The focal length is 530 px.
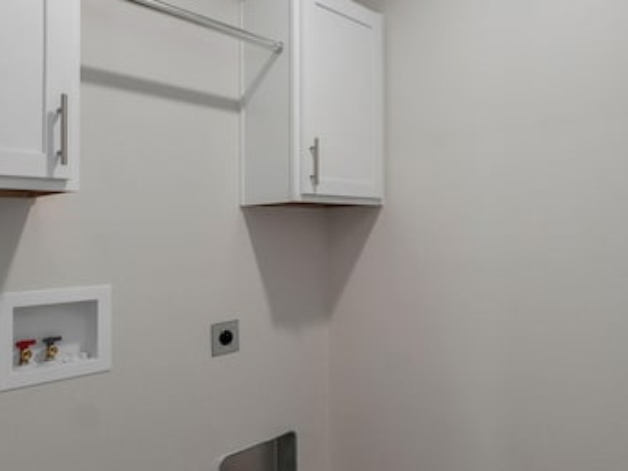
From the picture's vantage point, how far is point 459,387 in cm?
193

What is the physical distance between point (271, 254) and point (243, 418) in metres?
0.65

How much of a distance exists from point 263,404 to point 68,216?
105 centimetres

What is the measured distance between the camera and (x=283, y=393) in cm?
222

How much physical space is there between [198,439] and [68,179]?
1.08 meters

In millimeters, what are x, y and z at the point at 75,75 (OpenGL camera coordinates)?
(-577, 391, -1317)

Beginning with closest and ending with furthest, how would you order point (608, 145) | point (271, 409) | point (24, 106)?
point (24, 106) → point (608, 145) → point (271, 409)

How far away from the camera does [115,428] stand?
1.72 m

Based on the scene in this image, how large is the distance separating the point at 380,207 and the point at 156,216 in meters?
0.89

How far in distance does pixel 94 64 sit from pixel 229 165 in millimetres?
565

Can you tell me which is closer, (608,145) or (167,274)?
(608,145)

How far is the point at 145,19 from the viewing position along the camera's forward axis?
1792 mm

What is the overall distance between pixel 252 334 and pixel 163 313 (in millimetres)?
406

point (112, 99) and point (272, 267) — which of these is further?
point (272, 267)

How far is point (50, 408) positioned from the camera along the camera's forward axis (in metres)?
1.59

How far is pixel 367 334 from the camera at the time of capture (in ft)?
7.34

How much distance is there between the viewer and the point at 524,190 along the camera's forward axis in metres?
1.73

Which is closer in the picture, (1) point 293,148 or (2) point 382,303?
(1) point 293,148

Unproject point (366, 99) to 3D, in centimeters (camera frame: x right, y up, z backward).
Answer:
(21, 54, -208)

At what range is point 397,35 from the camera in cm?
212

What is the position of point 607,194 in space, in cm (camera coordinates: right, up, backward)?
(89, 12, -154)

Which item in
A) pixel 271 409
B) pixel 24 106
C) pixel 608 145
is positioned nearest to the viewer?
pixel 24 106

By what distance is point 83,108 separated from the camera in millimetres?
1648
